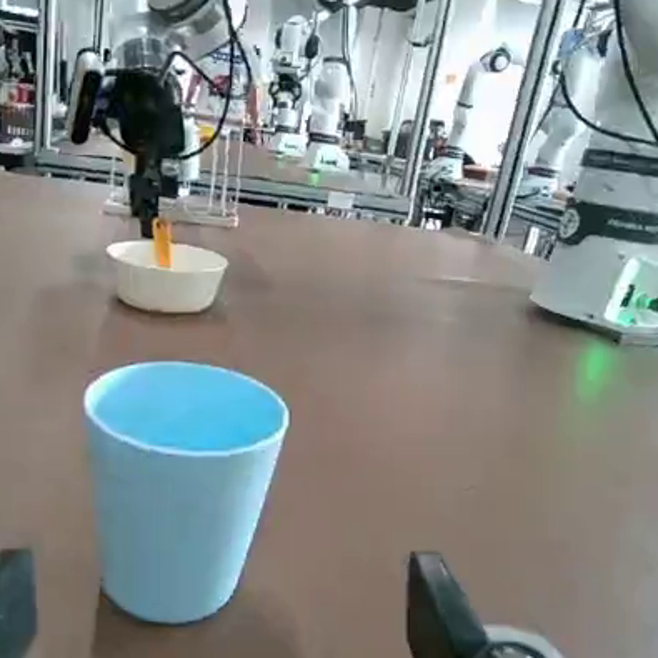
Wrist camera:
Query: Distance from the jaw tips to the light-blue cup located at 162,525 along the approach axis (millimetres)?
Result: ~67 mm
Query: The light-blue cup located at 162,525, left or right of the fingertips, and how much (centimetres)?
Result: 2.7 cm to the left
